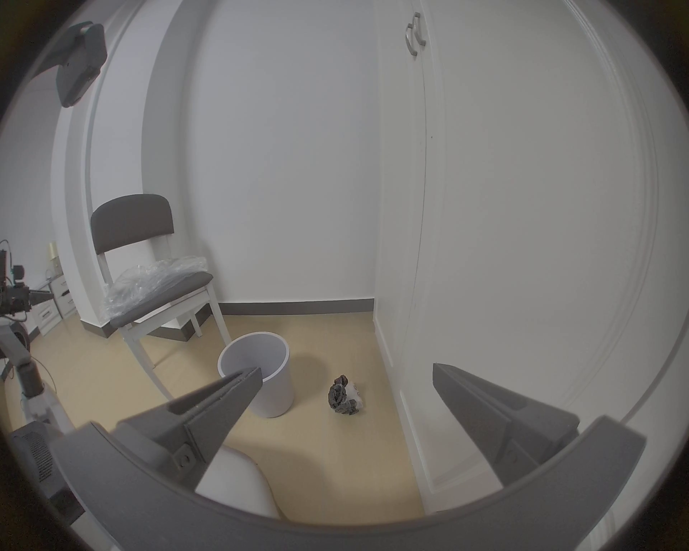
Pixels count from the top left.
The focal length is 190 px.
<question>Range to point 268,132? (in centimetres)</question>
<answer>about 72.7 centimetres</answer>
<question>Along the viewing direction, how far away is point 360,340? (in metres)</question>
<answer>about 0.909 metres</answer>
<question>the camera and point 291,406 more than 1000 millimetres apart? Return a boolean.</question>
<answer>false</answer>
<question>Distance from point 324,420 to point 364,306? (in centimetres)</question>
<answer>about 69.6 centimetres</answer>
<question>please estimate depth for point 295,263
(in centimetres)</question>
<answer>about 100.2 centimetres</answer>
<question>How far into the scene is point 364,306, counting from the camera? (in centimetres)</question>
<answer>about 112.9 centimetres</answer>
